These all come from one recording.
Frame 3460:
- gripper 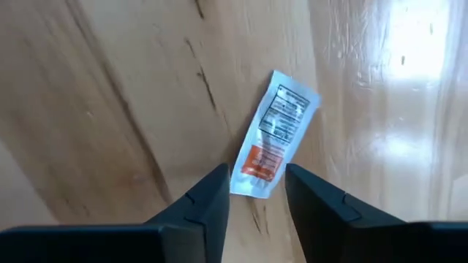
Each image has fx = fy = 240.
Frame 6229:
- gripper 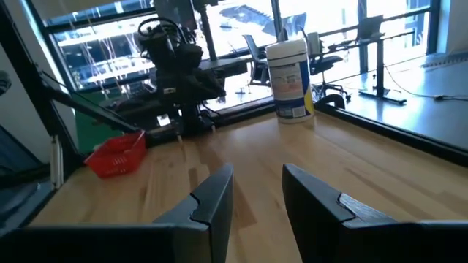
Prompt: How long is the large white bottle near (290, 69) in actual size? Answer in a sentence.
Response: It's 0.210 m long.

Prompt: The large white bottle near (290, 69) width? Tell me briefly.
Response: roughly 0.101 m

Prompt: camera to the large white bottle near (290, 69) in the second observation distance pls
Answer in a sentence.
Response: I'd say 0.601 m.

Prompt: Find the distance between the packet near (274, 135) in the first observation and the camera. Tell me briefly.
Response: 0.122 m or so.

